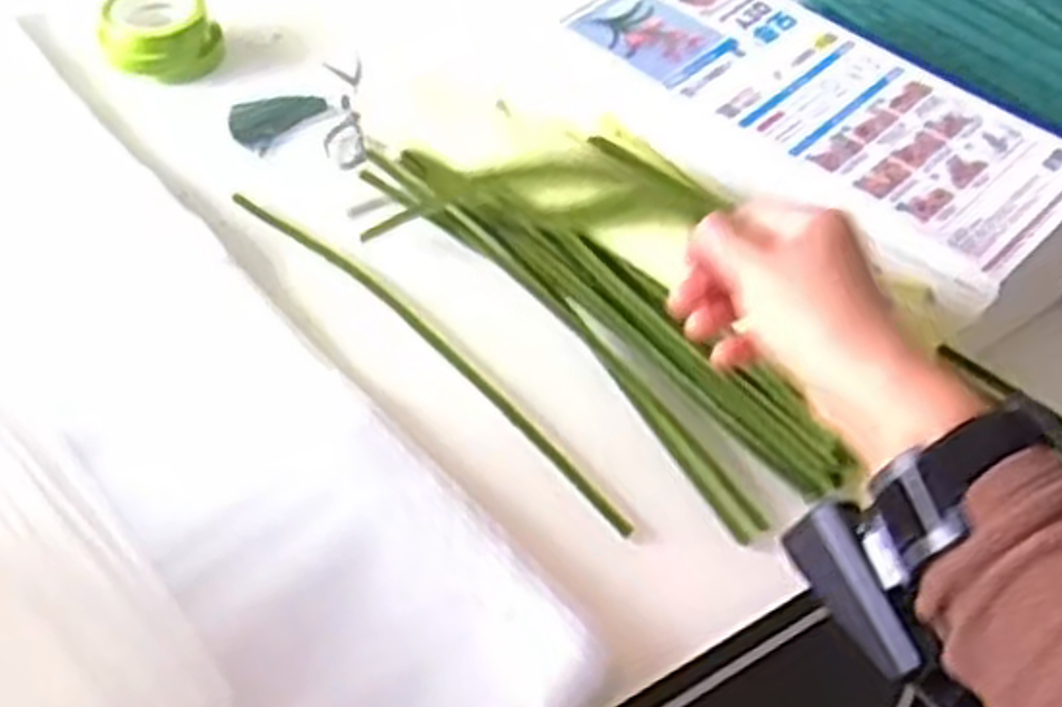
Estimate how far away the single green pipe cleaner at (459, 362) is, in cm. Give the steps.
Opposite edges: (236, 192), (634, 532)
Real span ~ 25.7 cm
Span in the image = sqrt((634 - 236)**2 + (532 - 192)**2) = 523 px
Focal length ~ 1270 px
Depth = focal length * real span / span in the image = 1270 * 25.7 / 523 = 62.4 cm
